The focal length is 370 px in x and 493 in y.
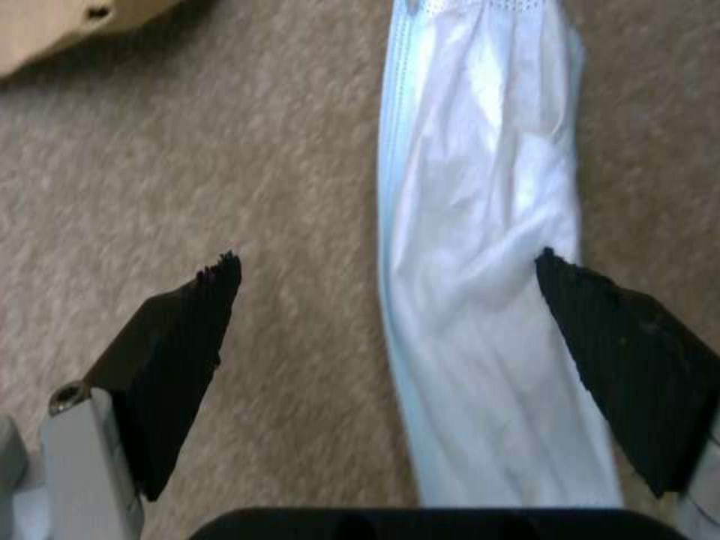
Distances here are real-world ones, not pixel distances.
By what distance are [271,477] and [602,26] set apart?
0.182m

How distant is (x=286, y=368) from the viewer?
0.130 metres

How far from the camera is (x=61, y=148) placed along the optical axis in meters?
0.159

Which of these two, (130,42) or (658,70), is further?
(130,42)

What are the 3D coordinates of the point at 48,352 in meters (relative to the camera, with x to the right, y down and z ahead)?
(-0.122, 0.024, 0.140)

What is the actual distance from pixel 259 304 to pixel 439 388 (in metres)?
0.069

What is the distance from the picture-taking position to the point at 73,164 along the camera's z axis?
0.157 meters

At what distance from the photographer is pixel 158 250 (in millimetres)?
146

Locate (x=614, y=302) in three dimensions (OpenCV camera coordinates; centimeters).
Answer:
(6.4, 0.6, 9.1)

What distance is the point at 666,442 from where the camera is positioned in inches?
3.02

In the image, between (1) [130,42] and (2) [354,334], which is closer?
(2) [354,334]

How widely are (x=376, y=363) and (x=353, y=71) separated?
0.093m

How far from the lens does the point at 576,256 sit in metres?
0.122

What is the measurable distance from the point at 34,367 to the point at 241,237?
0.088 meters

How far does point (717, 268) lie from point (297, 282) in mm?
147

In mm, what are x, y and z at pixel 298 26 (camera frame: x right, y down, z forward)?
(-28, -83, 163)

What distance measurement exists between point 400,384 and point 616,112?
0.374 ft

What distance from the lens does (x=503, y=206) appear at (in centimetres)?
12.5

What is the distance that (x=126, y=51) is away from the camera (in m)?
0.168

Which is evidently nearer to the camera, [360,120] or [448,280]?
[448,280]

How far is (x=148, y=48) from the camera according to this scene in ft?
0.550
